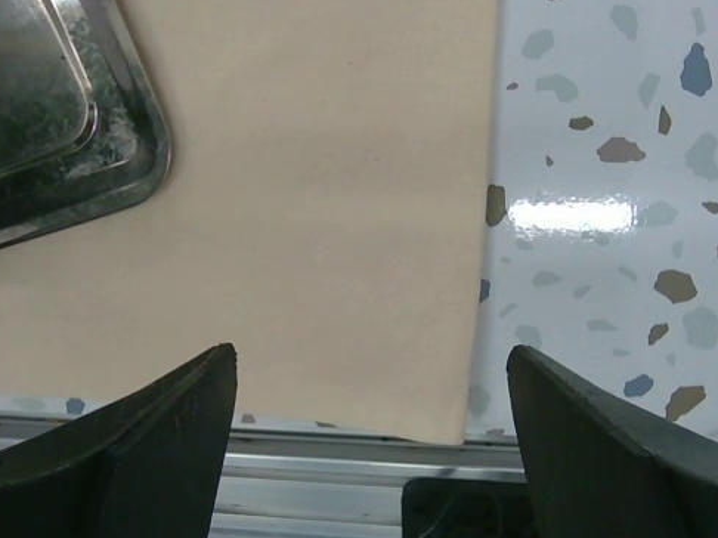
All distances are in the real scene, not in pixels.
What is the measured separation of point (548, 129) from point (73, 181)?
23.9cm

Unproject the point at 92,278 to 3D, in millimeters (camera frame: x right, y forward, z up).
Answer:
(-148, 326, -5)

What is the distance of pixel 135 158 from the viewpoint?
295mm

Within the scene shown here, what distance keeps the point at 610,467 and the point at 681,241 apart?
22.7 centimetres

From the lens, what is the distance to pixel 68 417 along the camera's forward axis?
0.364m

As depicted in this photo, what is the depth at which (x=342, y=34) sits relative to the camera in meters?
0.265

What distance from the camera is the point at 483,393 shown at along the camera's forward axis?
316mm

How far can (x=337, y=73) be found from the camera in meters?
0.271

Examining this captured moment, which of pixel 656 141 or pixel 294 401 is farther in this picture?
pixel 294 401

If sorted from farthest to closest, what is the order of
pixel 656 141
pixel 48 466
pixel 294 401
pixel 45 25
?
pixel 294 401 > pixel 45 25 > pixel 656 141 > pixel 48 466

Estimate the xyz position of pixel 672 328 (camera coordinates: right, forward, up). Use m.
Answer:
(0.159, 0.287, -0.030)

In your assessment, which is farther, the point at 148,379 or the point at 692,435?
the point at 148,379

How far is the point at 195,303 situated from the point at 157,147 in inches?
3.36

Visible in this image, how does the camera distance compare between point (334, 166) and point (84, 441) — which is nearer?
point (84, 441)

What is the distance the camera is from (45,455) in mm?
78

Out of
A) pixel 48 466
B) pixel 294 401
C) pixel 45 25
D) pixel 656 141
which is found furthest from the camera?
pixel 294 401

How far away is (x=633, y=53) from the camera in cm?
25.0

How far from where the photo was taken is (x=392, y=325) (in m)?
0.306

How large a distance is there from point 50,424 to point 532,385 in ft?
1.136

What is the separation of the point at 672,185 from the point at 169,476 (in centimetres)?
25.4

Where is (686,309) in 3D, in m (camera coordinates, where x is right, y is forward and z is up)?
(0.163, 0.283, -0.020)

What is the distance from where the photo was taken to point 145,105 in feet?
0.935
